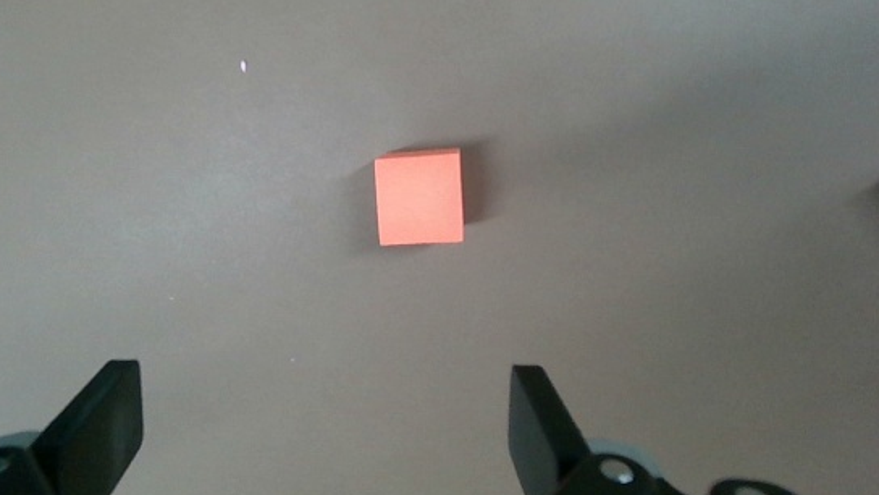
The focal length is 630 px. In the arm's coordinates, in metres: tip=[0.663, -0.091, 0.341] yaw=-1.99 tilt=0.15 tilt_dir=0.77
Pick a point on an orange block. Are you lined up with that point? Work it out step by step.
Orange block: at (419, 198)
Spot straight below the gripper: (410, 234)
Gap right in the image ≈ 0.007 m
Gap up in the image ≈ 0.026 m
Image right, in the arm's axes = (cos(yaw), sin(yaw)) = (cos(-1.99), sin(-1.99)) = (-0.407, -0.913)
Image up, in the arm's axes = (-sin(yaw), cos(yaw)) = (0.913, -0.407)
Move = gap right · image right + gap up · image up = 0.007 · (-0.407, -0.913) + 0.026 · (0.913, -0.407) = (0.021, -0.017) m
New position = tip + move = (0.663, -0.091) + (0.021, -0.017) = (0.684, -0.108) m
Length of the move = √(0.021² + (-0.017)²) = 0.027 m
Lined up (within 0.02 m)? 0.027 ≥ 0.02, so no
